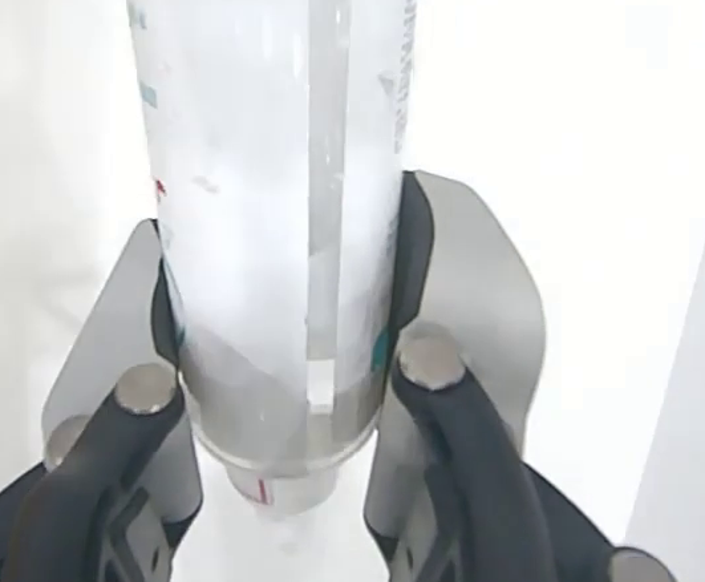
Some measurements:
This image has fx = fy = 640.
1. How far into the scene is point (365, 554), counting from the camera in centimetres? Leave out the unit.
35.6
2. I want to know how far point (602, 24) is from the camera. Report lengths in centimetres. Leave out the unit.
27.6
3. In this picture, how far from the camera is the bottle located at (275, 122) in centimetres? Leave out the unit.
7.6
